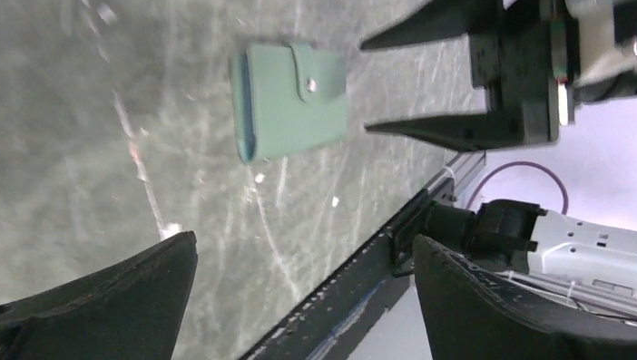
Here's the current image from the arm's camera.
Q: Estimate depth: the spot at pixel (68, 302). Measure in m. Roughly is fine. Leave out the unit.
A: 0.08
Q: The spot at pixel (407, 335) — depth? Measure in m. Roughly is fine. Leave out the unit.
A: 0.57
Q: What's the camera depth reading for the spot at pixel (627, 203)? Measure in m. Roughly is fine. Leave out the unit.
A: 0.64
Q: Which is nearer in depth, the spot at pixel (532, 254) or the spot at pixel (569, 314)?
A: spot at pixel (569, 314)
